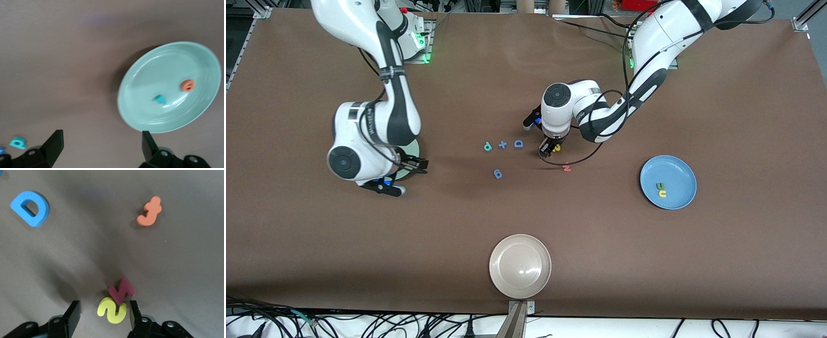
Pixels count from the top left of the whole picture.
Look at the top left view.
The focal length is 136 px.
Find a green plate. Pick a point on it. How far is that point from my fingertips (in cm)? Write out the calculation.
Where the fingertips would meet: at (103, 133), depth ≈ 16.4 cm
Green plate: at (146, 77), depth ≈ 25.7 cm
Forward = object depth - fingertip depth = 25.7 - 16.4 = 9.3 cm
Right of the fingertips ≈ 7.5 cm
Down from the fingertips ≈ -7.4 cm
Distance = √(forward² + right² + down²) = √(9.3² + 7.5² + (-7.4)²) = 14.1 cm
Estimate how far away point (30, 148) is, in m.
0.32
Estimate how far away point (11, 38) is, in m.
0.21
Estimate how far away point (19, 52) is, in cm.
21.6
